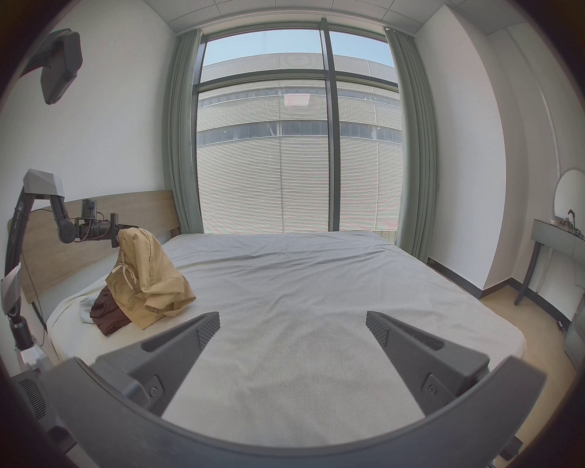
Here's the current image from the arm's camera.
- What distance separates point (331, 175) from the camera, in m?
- 1.45 m
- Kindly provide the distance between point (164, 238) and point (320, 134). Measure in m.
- 1.85 m
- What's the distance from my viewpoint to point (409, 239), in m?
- 1.40 m
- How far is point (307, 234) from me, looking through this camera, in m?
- 1.40 m
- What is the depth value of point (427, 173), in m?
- 1.22 m
